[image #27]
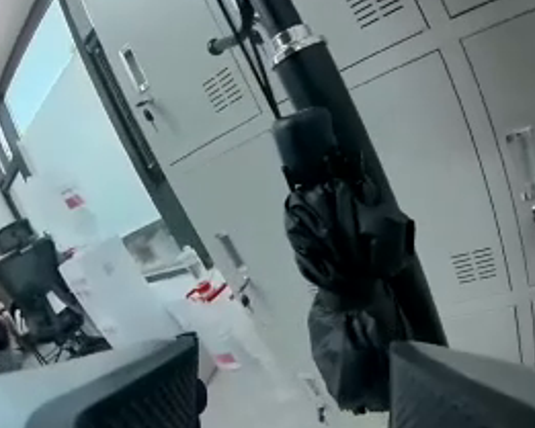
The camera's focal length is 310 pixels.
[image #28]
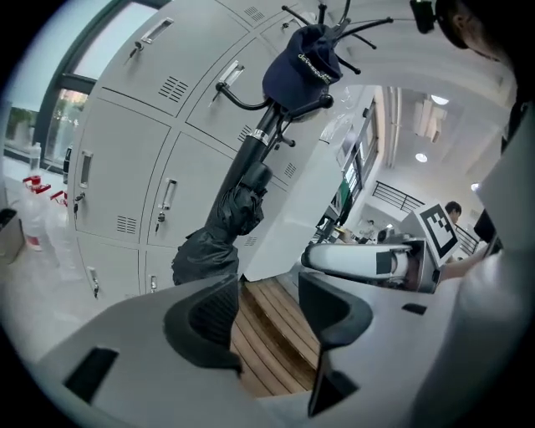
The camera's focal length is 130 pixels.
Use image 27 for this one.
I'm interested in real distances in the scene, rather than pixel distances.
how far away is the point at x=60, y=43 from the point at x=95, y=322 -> 181 centimeters
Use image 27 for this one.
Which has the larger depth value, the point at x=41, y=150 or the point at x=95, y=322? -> The point at x=41, y=150
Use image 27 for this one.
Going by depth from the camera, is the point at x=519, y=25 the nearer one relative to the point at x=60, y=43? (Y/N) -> Y
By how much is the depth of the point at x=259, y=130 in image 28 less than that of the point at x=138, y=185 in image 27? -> 164 centimeters
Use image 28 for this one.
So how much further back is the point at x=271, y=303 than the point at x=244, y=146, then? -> 57 centimeters
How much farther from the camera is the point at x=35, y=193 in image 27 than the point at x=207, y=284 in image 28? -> 142 centimeters
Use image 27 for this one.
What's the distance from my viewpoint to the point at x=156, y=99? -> 59 centimeters
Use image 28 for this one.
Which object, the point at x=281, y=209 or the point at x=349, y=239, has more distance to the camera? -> The point at x=349, y=239
